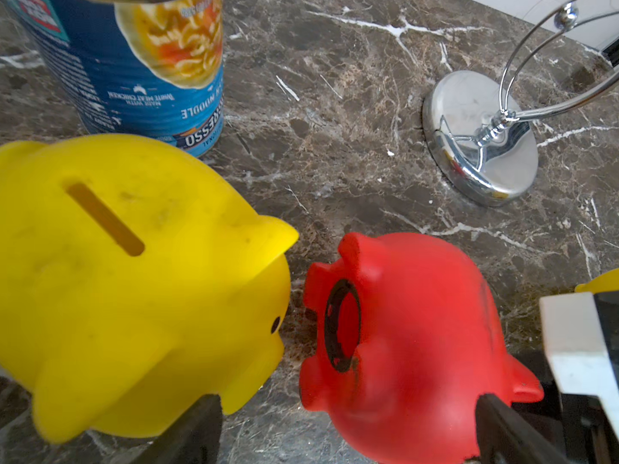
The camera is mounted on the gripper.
the chrome hook stand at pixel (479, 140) left-right relation to gripper: Right.
the tin can forward separation from the fingertips along the gripper's axis: 7.5cm.
nearer jaws the red piggy bank at pixel (405, 363) vs the yellow piggy bank at pixel (120, 274): The red piggy bank.
gripper lateral delta to the tin can: 8.8cm left.
the chrome hook stand offset from fingertips along pointing direction: 24.3cm.
